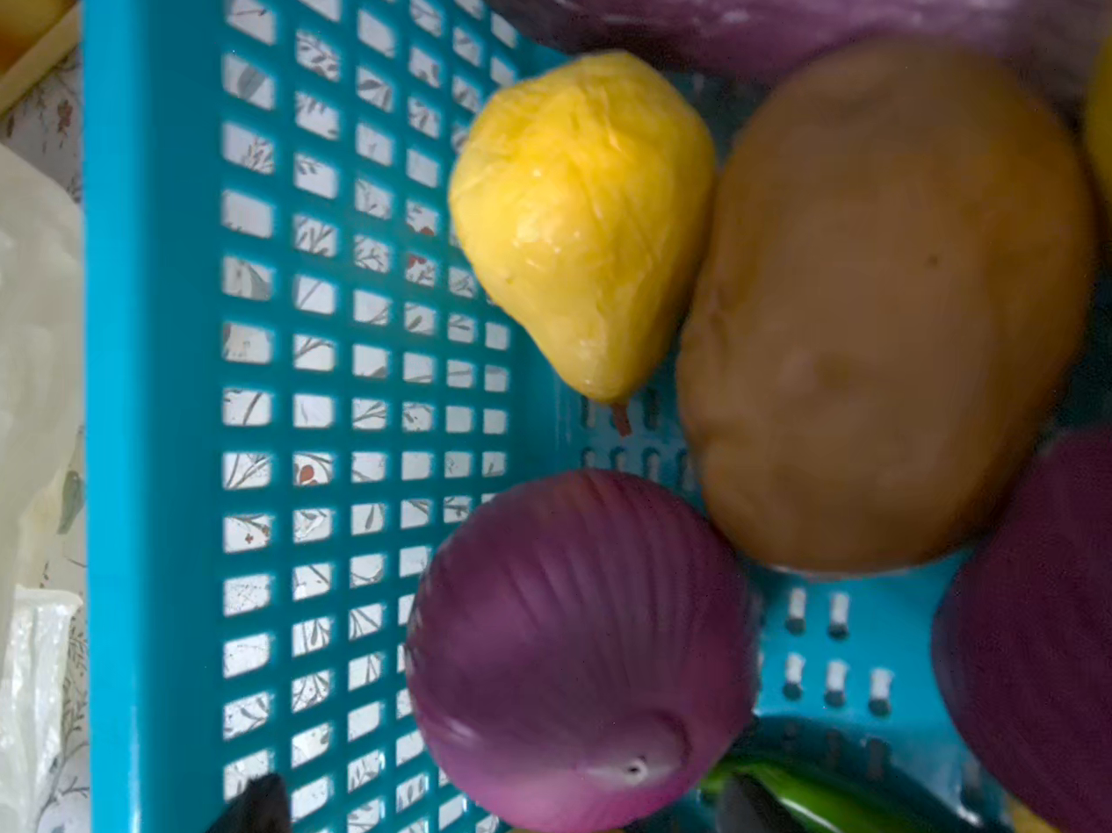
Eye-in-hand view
Query: Do you know how wide the purple onion near 582,618 is in millimeters? Leave out the unit.
Result: 68
Query: the depth at the purple onion near 582,618 in millimeters? Leave out the unit.
Result: 106
Query: What is the depth value of the turquoise basket near 320,394 in millimeters? Leave out the unit.
Result: 118
